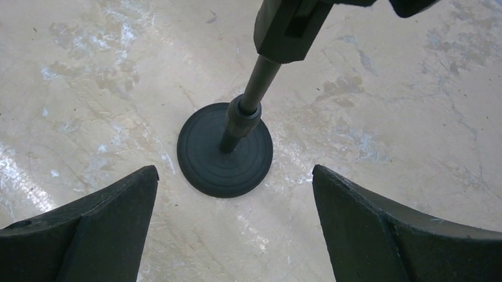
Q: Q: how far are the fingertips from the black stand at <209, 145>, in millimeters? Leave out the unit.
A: 173
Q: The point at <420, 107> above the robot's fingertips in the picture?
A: yes
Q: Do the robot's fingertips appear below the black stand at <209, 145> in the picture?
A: yes
